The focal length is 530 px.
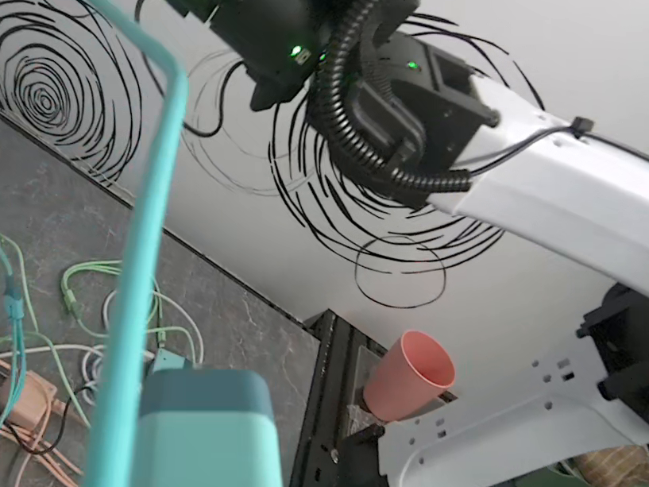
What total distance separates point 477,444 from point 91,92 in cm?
60.8

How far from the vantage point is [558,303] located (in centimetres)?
77.4

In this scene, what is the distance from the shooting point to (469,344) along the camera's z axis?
83.0 cm

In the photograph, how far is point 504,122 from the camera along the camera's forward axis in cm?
28.4

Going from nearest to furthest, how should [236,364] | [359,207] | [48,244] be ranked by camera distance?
1. [48,244]
2. [236,364]
3. [359,207]

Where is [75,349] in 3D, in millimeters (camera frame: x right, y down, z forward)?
(-271, 108, 538)

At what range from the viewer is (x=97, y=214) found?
0.669 meters

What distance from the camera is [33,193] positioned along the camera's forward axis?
0.625 m

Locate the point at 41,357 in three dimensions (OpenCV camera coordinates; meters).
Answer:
(-0.294, 0.112, 0.509)

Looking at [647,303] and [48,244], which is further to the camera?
[48,244]

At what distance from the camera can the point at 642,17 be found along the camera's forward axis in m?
0.584

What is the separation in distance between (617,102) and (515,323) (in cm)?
29.8

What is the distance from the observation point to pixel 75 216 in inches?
25.42

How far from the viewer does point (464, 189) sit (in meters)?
0.292

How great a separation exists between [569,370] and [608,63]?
338 mm

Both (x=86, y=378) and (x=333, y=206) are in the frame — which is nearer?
(x=86, y=378)

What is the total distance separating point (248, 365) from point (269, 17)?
49.8 centimetres

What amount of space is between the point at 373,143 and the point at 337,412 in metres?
0.517

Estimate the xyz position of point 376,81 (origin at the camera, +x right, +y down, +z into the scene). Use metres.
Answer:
(0.021, -0.070, 0.255)

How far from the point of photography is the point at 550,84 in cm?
62.5

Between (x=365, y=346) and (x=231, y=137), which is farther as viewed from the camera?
(x=365, y=346)

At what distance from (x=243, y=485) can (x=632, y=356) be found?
0.369 meters

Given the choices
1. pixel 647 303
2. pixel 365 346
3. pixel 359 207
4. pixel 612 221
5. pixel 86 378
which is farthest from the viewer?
pixel 365 346
